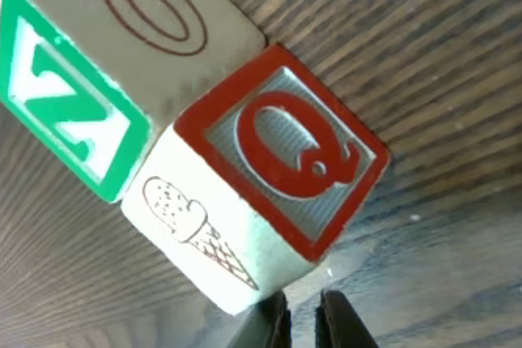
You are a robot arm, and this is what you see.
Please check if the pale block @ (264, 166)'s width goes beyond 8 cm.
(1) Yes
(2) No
2
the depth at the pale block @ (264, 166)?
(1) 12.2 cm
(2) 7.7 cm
2
